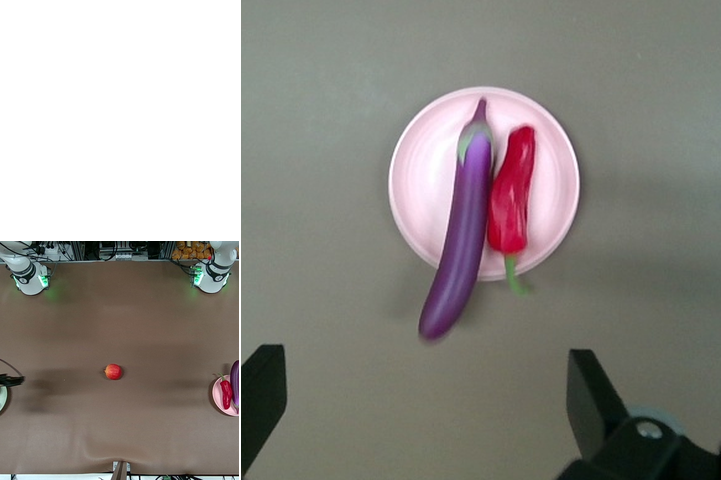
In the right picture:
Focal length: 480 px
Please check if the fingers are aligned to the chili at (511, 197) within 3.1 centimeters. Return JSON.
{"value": false}
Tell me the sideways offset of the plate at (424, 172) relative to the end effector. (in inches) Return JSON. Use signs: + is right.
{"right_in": -1.0}
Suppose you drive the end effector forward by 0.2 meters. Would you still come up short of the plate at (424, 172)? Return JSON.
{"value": true}
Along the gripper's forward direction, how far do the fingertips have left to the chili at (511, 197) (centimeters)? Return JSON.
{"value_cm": 31.8}
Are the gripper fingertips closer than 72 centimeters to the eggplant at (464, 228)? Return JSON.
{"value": true}
